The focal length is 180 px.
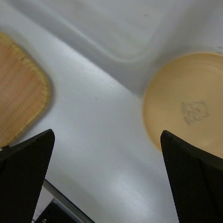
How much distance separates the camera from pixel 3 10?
0.381m

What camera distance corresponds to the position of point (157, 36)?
1.101ft

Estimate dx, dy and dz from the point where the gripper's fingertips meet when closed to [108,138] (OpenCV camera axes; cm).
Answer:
(-0.1, 3.4, 20.7)

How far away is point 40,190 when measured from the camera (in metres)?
0.124

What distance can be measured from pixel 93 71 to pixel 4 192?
29.8 centimetres

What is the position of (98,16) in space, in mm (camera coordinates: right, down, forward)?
(-25, -184, 350)

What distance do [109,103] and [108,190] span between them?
171 millimetres

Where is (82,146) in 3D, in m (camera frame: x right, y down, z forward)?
(-0.058, 0.069, 0.364)

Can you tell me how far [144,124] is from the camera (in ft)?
1.116

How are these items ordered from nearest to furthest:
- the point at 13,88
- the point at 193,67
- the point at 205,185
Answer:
the point at 205,185
the point at 193,67
the point at 13,88

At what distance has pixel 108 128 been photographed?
0.356 metres

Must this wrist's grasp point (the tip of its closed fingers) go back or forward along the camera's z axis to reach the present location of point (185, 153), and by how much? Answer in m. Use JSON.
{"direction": "back", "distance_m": 0.053}

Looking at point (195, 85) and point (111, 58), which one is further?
point (111, 58)

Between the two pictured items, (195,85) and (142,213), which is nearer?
(195,85)

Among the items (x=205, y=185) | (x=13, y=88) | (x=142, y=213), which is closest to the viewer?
(x=205, y=185)

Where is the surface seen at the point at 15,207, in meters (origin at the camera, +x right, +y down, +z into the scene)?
(-0.049, 0.049, 0.093)

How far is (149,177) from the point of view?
1.137 ft

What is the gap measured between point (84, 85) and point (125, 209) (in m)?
0.255

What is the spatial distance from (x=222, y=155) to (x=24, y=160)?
329mm

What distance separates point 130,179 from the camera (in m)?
0.352

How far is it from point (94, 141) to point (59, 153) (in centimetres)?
7.7

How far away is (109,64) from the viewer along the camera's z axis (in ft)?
1.155

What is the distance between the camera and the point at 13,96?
0.374 m

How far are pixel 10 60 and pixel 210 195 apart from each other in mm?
412

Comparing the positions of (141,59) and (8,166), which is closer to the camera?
(8,166)

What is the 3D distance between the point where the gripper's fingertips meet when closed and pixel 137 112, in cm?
20.5

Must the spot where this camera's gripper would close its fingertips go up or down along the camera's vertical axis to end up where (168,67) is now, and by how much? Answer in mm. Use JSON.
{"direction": "up", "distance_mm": 96}
